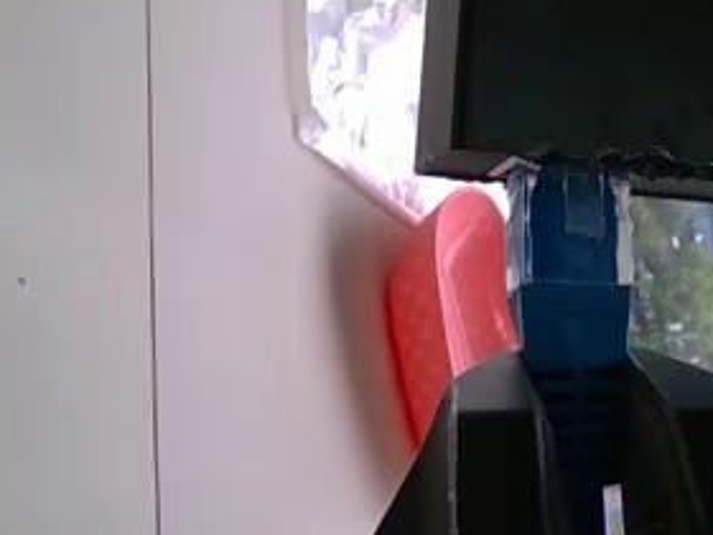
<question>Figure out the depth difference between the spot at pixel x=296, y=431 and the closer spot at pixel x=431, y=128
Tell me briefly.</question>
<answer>About 26.9 cm further away.</answer>
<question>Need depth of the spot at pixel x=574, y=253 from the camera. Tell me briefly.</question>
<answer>The spot at pixel x=574, y=253 sits about 9.7 cm away.</answer>
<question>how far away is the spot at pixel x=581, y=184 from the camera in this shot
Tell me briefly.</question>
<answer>Roughly 9.7 cm.</answer>
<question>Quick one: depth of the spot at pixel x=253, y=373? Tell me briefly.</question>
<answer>35.4 cm from the camera.</answer>
